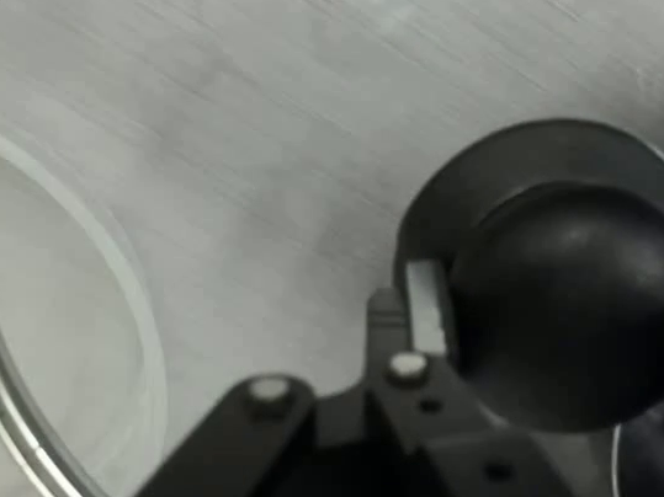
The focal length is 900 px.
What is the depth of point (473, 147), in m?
0.167
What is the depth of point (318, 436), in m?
0.116
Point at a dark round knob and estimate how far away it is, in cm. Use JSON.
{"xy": [578, 272], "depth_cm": 14.8}
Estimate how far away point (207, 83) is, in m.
0.389
